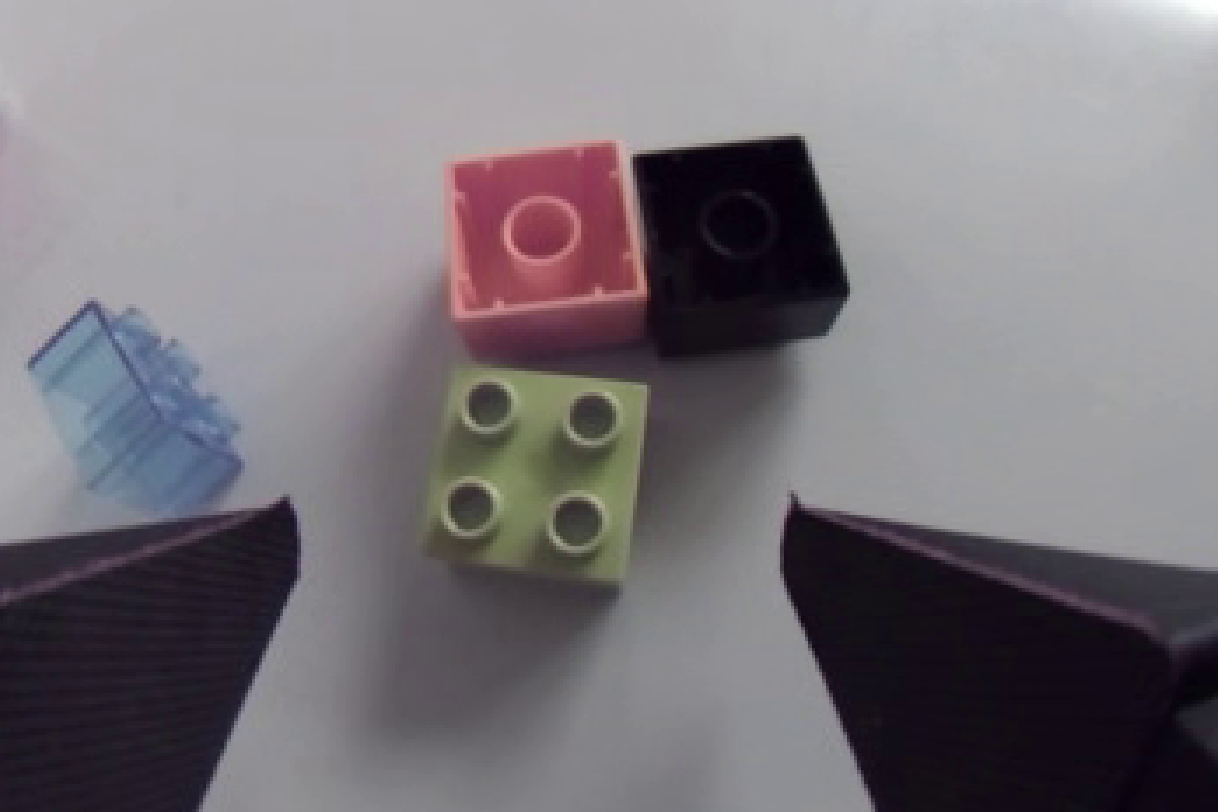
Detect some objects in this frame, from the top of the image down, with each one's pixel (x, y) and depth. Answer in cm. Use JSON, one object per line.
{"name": "black toy block", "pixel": [740, 239], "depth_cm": 12.9}
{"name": "pink toy block", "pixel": [544, 253], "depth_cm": 13.9}
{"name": "translucent blue toy block", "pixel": [127, 404], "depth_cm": 12.1}
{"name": "olive green toy block", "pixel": [533, 470], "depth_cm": 11.9}

